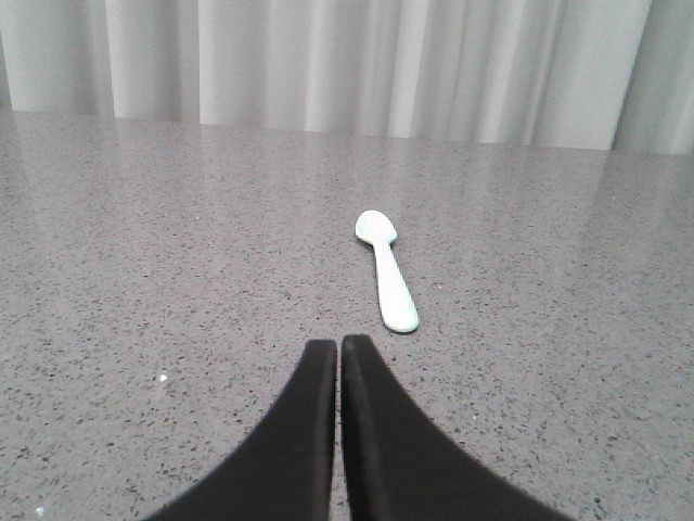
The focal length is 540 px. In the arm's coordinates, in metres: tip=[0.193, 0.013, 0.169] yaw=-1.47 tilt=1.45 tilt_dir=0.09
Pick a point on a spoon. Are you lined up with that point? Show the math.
Spoon: pixel (374, 230)
Spot straight below the gripper: below the picture
Offset right in the picture ≈ 0.047 m
Offset up in the picture ≈ 0.290 m
Picture right, in the arm's axes = (cos(yaw), sin(yaw)) = (cos(-1.47), sin(-1.47)) = (0.101, -0.995)
Picture up, in the arm's axes = (-sin(yaw), cos(yaw)) = (0.995, 0.101)
Move = offset right · picture right + offset up · picture up = 0.047 · (0.101, -0.995) + 0.290 · (0.995, 0.101) = (0.293, -0.017) m
Goal = tip + move = (0.193, 0.013) + (0.293, -0.017) = (0.486, -0.004) m
Distance to move = √(0.293² + (-0.017)²) = 0.293 m
Lined up (within 0.02 m)? 0.293 ≥ 0.02, so no
